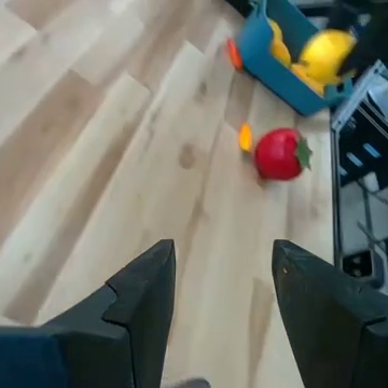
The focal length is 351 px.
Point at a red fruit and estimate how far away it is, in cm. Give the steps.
Location: (282, 154)
Opposite edges: (254, 154), (309, 154)
Span in pixels = 309 - 254 = 55 px
Actual span ≈ 6.7 cm
Depth = focal length × actual span / span in pixels = 351 × 6.7 / 55 = 42.8 cm
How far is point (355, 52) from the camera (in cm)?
34.1
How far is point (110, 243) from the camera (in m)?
0.292
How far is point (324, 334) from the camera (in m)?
0.073
